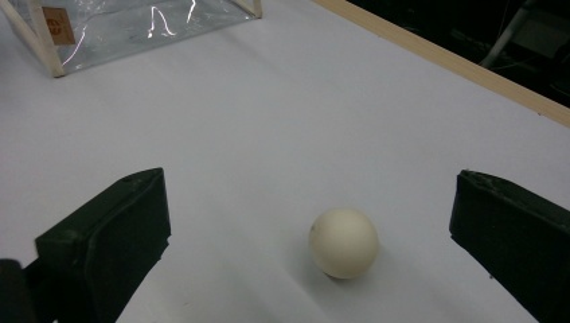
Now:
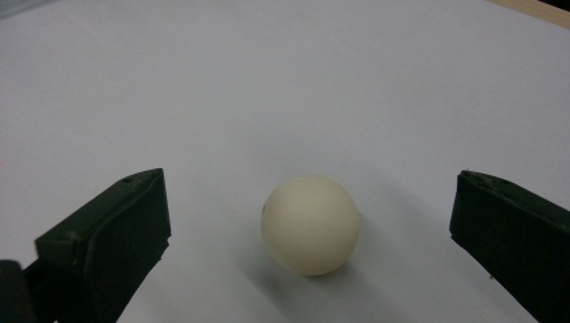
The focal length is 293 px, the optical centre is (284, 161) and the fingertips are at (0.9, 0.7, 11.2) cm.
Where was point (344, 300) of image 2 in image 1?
[365, 300]
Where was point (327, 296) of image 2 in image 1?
[350, 297]
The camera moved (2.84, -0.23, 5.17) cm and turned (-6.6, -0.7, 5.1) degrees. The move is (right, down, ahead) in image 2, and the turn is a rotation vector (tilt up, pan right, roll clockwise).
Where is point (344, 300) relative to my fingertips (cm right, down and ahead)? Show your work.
In image 1: (365, 300)
Lens distortion: small
Corrected for the turn = (365, 300) rotated by (6.6, 0.7, -5.1) degrees = (375, 254)
Parallax in y = 254 - 300 = -46 px
Pixels from centre = 254 - 161 = 93 px
Depth = (focal length · move down - pixels from centre · move ahead) / parallax = (293 · (-0.23) - 93 · 5.17) / (-46) = (-67.39 - 480.81) / (-46) = -548.2 / (-46) = 11.9 cm
Right of the camera = (x - centre x) · depth / focal length = (344 - 284) · 11.9 / 293 = 2.4 cm
Down from the camera = (y - centre y) · depth / focal length = (300 - 161) · 11.9 / 293 = 5.6 cm
From the fingertips = (right, down, depth) - fingertips = (2.4, 5.6, 11.9) - (0.9, 0.7, 11.2) = (1.5, 4.9, 0.7) cm
Between the fingers? no
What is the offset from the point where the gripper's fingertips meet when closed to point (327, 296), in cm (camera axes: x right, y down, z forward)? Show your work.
In image 1: (350, 297)
Lens distortion: small
Corrected for the turn = (350, 297) rotated by (6.6, 0.7, -5.1) degrees = (361, 252)
Parallax in y = 252 - 296 = -44 px
Pixels from centre = 252 - 161 = 91 px
Depth = (focal length · move down - pixels from centre · move ahead) / parallax = (293 · (-0.23) - 91 · 5.17) / (-44) = (-67.39 - 470.47) / (-44) = -537.86 / (-44) = 12.2 cm
Right of the camera = (x - centre x) · depth / focal length = (327 - 284) · 12.2 / 293 = 1.8 cm
Down from the camera = (y - centre y) · depth / focal length = (296 - 161) · 12.2 / 293 = 5.6 cm
From the fingertips = (right, down, depth) - fingertips = (1.8, 5.6, 12.2) - (0.9, 0.7, 11.2) = (0.9, 4.9, 1.0) cm
Between the fingers? no
